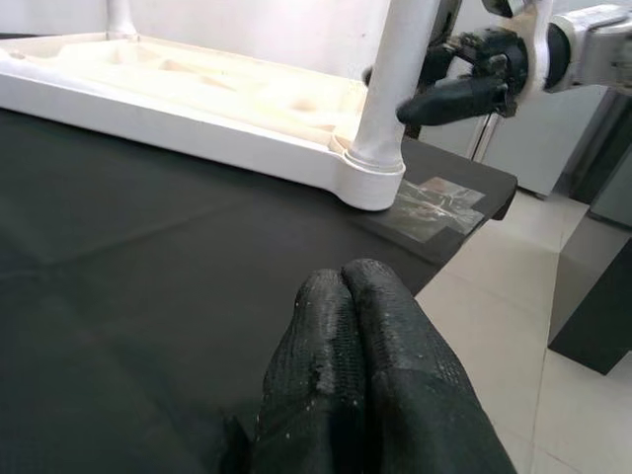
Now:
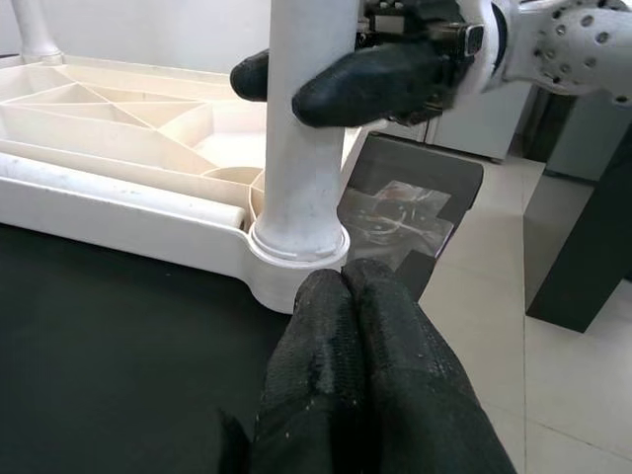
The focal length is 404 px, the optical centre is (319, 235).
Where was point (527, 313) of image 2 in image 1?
[549, 346]
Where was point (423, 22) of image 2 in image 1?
moved
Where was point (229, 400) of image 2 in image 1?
hidden
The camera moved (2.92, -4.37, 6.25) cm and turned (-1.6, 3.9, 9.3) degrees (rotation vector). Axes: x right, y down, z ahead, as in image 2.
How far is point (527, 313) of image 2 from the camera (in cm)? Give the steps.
Same point in image 1: (549, 346)
Lens distortion: small
With the camera's turn undone = (549, 346) rotated by (1.6, -3.9, -9.3) degrees = (526, 296)
Disparity in y = 296 - 313 = -17 px
Pixels from centre = 296 - 235 = 61 px
Depth = (focal length * move down - pixels from centre * move ahead) / disparity = (404 * (-4.37) - 61 * 6.25) / (-17) = (-1765.48 - 381.25) / (-17) = -2146.73 / (-17) = 126.3 cm
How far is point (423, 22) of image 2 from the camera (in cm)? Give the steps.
Same point in image 1: it moved, so can't triangulate
Estimated depth: about 19.4 cm
